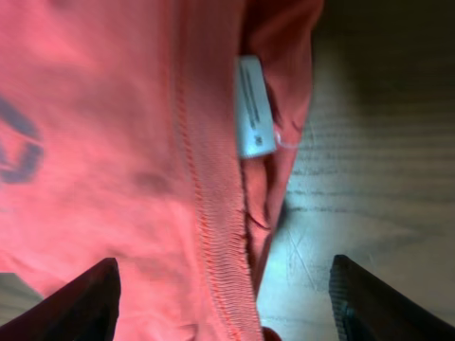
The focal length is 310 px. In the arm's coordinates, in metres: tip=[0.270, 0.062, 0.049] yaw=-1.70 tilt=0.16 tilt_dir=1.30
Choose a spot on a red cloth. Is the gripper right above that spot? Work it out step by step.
Red cloth: pixel (83, 169)
Where the gripper would land: (243, 190)
Error right in the image ≈ -0.083 m
Error up in the image ≈ 0.006 m
Image right, in the arm's axes = (cos(yaw), sin(yaw)) = (cos(-1.70), sin(-1.70)) = (-0.129, -0.992)
Image up, in the arm's axes = (-sin(yaw), cos(yaw)) = (0.992, -0.129)
Move = error right * image right + error up * image up = -0.083 * (-0.129, -0.992) + 0.006 * (0.992, -0.129) = (0.017, 0.082) m
Target = tip + move = (0.270, 0.062) + (0.017, 0.082) = (0.287, 0.144) m
Length of the move = sqrt(0.017^2 + 0.082^2) = 0.084 m
Lined up (within 0.02 m)? 0.084 >= 0.02, so no
